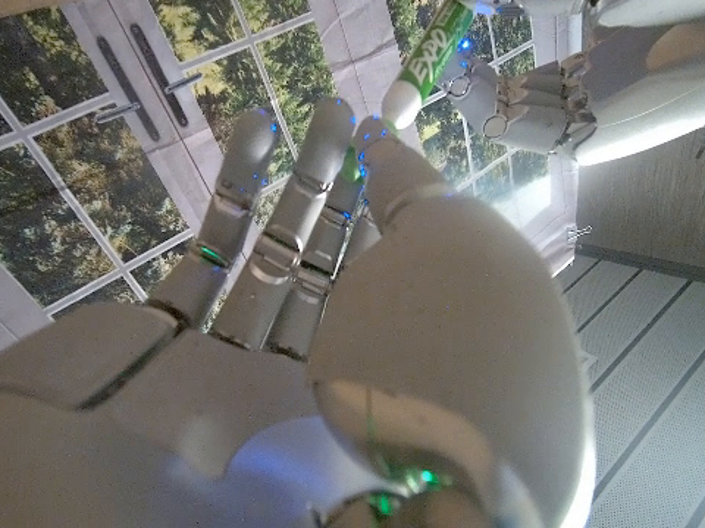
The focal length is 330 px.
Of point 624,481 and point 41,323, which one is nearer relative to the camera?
point 41,323

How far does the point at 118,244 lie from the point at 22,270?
11.8 centimetres

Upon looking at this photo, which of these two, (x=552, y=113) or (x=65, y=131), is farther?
(x=65, y=131)

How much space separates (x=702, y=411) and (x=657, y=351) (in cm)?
27.4

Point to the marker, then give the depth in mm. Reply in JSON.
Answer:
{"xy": [438, 55], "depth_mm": 174}

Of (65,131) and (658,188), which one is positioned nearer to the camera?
(65,131)

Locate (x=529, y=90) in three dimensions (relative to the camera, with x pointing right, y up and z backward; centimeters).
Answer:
(10.5, 9.6, -21.1)

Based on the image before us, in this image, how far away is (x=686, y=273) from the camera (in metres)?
1.720

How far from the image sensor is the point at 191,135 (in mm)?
485

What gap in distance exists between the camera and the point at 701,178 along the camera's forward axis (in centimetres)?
159.1

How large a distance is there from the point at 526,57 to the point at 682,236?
1546 millimetres

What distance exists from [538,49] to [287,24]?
2.045 ft

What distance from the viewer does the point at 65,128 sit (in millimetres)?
407

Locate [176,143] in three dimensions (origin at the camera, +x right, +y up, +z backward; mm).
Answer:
(-263, 166, -476)

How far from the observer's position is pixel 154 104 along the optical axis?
17.79 inches

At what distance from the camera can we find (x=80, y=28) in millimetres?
394

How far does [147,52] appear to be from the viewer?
0.435m

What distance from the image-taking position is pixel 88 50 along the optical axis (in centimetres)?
40.3
